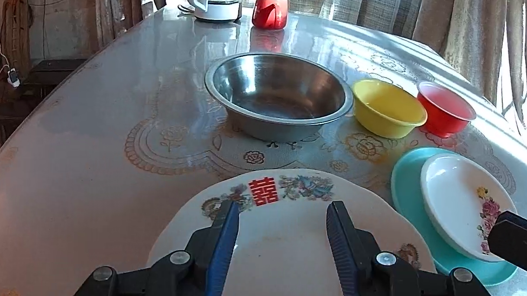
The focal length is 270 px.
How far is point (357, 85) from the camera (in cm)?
36.8
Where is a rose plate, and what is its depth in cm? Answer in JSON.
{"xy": [461, 207], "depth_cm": 24.8}
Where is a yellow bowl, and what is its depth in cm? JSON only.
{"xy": [387, 107], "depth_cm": 39.5}
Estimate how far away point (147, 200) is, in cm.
21.4
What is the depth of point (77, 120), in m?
0.277
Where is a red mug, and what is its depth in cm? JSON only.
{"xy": [269, 11], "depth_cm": 60.1}
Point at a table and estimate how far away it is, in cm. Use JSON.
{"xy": [88, 146], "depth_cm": 24.8}
